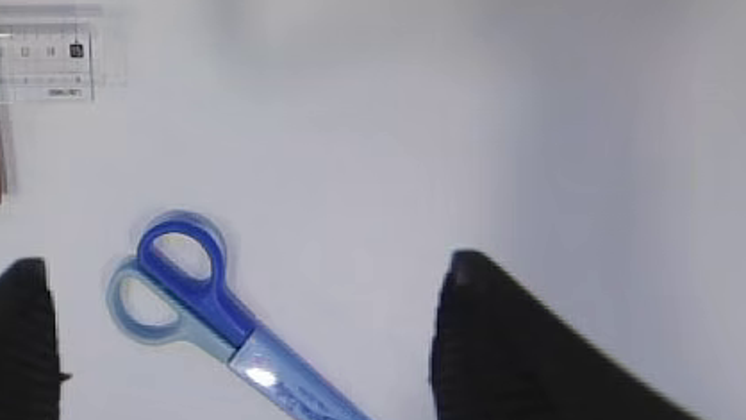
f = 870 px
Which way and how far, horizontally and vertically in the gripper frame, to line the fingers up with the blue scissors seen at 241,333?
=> Right: 0.3 centimeters and down: 14.5 centimeters.
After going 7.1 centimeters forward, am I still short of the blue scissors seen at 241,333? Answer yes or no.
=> Yes.
